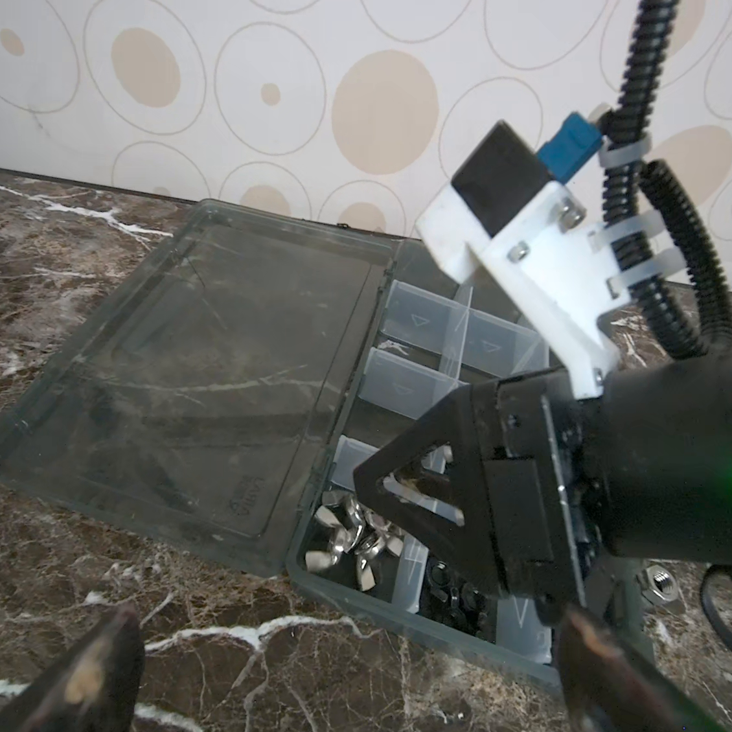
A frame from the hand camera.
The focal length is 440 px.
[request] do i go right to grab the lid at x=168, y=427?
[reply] No
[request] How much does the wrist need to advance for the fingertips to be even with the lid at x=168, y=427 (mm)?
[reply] 197 mm
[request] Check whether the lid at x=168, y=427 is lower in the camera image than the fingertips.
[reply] No
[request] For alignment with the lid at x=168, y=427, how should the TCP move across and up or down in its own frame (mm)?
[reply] 125 mm to the left and 74 mm down
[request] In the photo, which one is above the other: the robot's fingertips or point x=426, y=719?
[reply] The robot's fingertips
